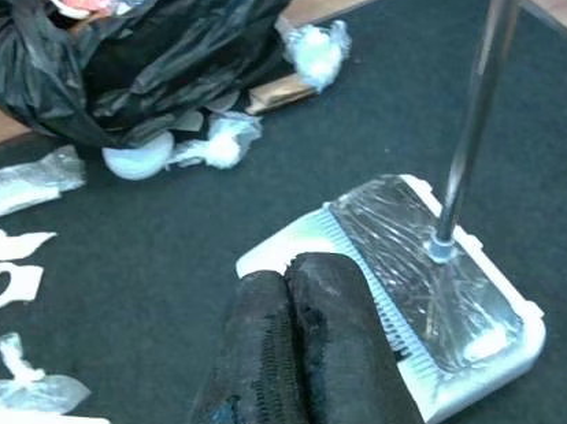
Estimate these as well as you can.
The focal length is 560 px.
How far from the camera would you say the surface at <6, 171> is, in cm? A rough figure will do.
Maybe 83 centimeters.
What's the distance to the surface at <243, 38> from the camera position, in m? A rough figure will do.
0.78 meters from the camera.
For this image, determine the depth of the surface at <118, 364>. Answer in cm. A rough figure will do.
64 centimeters or so.
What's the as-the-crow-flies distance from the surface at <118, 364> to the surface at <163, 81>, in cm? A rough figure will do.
That's roughly 38 centimeters.
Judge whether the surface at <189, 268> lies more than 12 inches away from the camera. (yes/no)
Yes
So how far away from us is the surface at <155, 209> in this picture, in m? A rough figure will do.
I'd estimate 0.76 meters.
